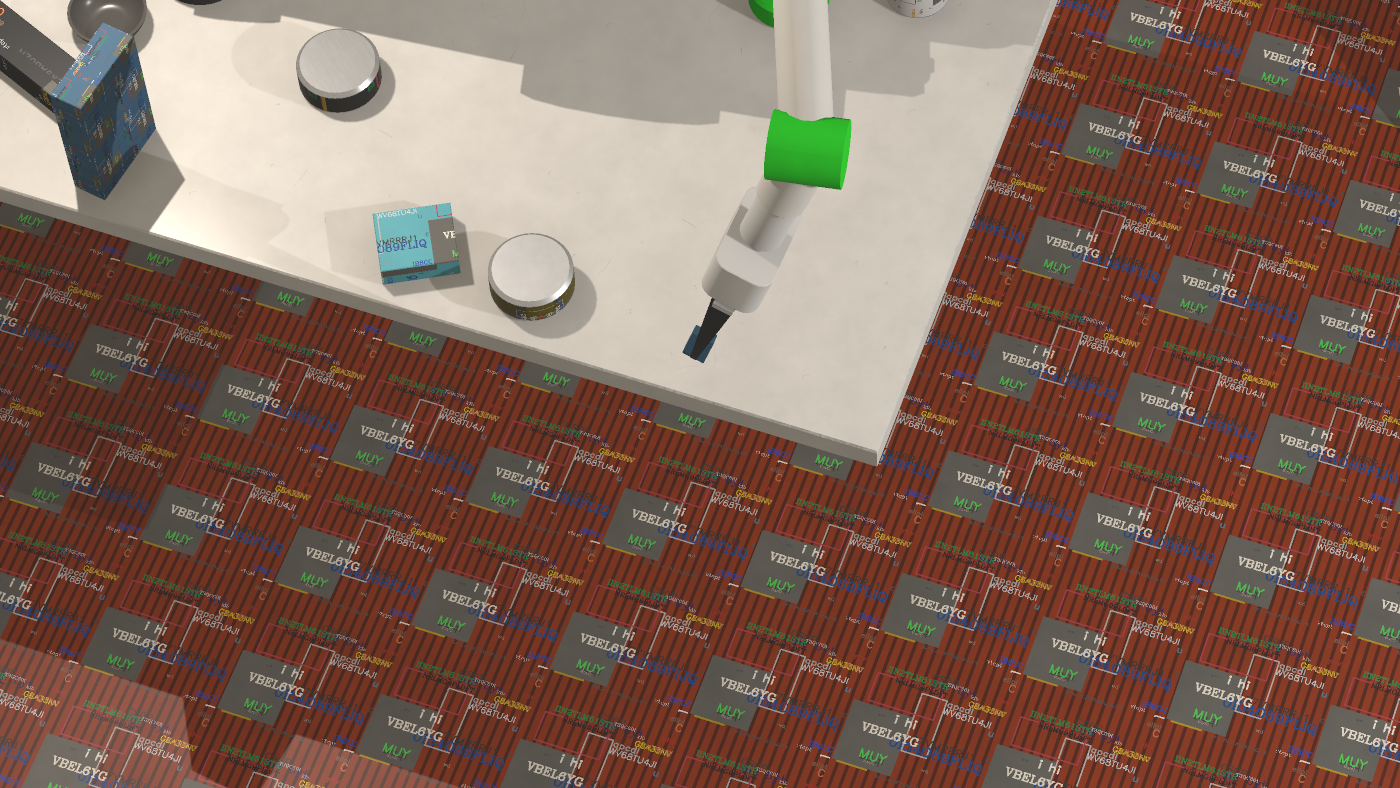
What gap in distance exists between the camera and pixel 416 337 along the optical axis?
516.9cm

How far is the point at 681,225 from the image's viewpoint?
4.52m

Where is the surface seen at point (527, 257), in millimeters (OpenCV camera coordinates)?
(-170, -135, 4462)

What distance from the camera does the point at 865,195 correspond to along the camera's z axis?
4528 millimetres

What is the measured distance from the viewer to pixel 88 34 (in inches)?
182.72

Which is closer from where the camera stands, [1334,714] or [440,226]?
[440,226]

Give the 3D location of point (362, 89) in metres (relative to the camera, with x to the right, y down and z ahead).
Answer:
(-0.341, -0.308, 4.569)

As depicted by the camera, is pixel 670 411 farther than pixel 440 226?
Yes

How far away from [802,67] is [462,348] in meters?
1.19

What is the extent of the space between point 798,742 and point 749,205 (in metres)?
0.92

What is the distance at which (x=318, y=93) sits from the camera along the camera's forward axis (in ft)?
14.98

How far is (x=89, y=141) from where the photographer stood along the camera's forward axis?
4.45 m

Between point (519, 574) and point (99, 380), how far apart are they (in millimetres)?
548

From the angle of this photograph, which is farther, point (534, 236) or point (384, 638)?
point (384, 638)

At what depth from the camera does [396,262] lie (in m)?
4.47

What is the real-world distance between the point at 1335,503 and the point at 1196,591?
193mm

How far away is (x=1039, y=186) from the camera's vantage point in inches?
206.56
